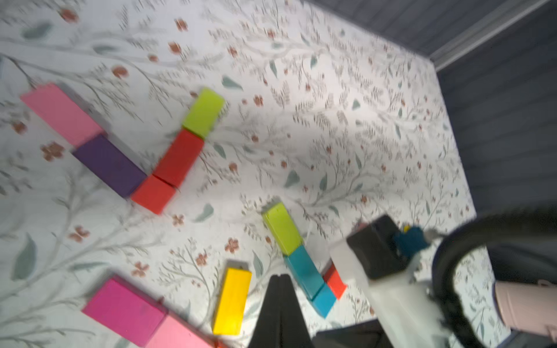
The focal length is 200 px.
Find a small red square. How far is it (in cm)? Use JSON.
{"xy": [153, 193], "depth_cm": 20.2}
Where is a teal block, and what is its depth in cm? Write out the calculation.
Location: (308, 277)
Edges: (293, 252), (317, 292)
Size in pixels = √((317 - 293)² + (292 - 252)²) = 47 px
Actual size ≈ 6.0 cm
Depth = focal length · actual size / size in pixels = 200 · 6.0 / 47 = 25.5 cm
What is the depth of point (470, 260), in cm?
45.6
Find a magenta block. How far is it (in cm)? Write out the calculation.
Location: (120, 307)
Edges: (97, 292), (155, 330)
Size in pixels = √((155 - 97)² + (330 - 292)²) = 69 px
Actual size ≈ 6.0 cm
Depth = focal length · actual size / size in pixels = 200 · 6.0 / 69 = 17.4 cm
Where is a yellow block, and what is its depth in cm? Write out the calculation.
Location: (229, 317)
Edges: (219, 300), (244, 305)
Size in pixels = √((244 - 219)² + (305 - 300)²) = 25 px
Actual size ≈ 2.8 cm
Depth = focal length · actual size / size in pixels = 200 · 2.8 / 25 = 22.4 cm
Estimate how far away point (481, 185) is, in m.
0.555
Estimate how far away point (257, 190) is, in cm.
26.8
